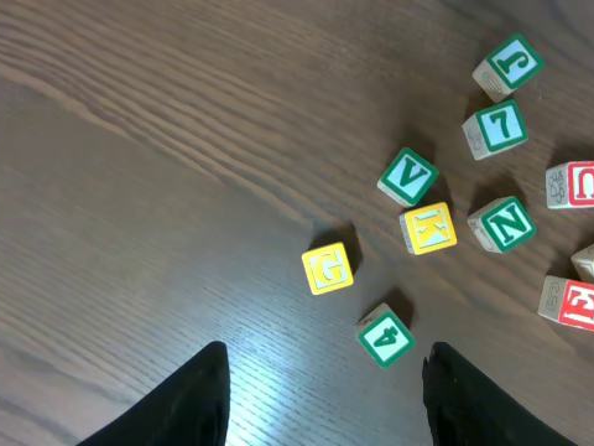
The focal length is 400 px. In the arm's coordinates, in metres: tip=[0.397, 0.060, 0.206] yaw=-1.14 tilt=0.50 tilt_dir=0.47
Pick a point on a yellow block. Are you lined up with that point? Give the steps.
Yellow block: at (327, 266)
Going straight down, the gripper lands at: (328, 285)
Offset right in the image: about 0.000 m
Offset up in the image: about 0.013 m
Image right, in the arm's axes = (cos(yaw), sin(yaw)) = (cos(-1.14), sin(-1.14)) = (0.418, -0.909)
Image up, in the arm's axes = (-sin(yaw), cos(yaw)) = (0.909, 0.418)
Move = offset right * image right + offset up * image up = 0.000 * (0.418, -0.909) + 0.013 * (0.909, 0.418) = (0.012, 0.005) m
Target = tip + move = (0.397, 0.060) + (0.012, 0.005) = (0.409, 0.065) m
Distance to move = sqrt(0.012^2 + 0.005^2) = 0.013 m
Lined up (within 0.02 m)? 0.013 < 0.02, so yes
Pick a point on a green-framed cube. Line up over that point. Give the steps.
Green-framed cube: at (410, 175)
Going straight down, the gripper lands at: (328, 285)
Offset right in the image: about 0.056 m
Offset up in the image: about 0.077 m
Image right, in the arm's axes = (cos(yaw), sin(yaw)) = (cos(-1.14), sin(-1.14)) = (0.418, -0.909)
Image up, in the arm's axes = (-sin(yaw), cos(yaw)) = (0.909, 0.418)
Move = offset right * image right + offset up * image up = 0.056 * (0.418, -0.909) + 0.077 * (0.909, 0.418) = (0.093, -0.019) m
Target = tip + move = (0.397, 0.060) + (0.093, -0.019) = (0.490, 0.041) m
Distance to move = sqrt(0.093^2 + (-0.019)^2) = 0.095 m
Lined up before moving (within 0.02 m)? 0.095 >= 0.02, so no
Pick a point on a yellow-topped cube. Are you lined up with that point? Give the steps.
Yellow-topped cube: at (426, 222)
Going straight down, the gripper lands at: (328, 285)
Offset right in the image: about 0.067 m
Offset up in the image: about 0.044 m
Image right, in the arm's axes = (cos(yaw), sin(yaw)) = (cos(-1.14), sin(-1.14)) = (0.418, -0.909)
Image up, in the arm's axes = (-sin(yaw), cos(yaw)) = (0.909, 0.418)
Move = offset right * image right + offset up * image up = 0.067 * (0.418, -0.909) + 0.044 * (0.909, 0.418) = (0.068, -0.043) m
Target = tip + move = (0.397, 0.060) + (0.068, -0.043) = (0.465, 0.017) m
Distance to move = sqrt(0.068^2 + (-0.043)^2) = 0.080 m
Lined up (within 0.02 m)? 0.080 >= 0.02, so no
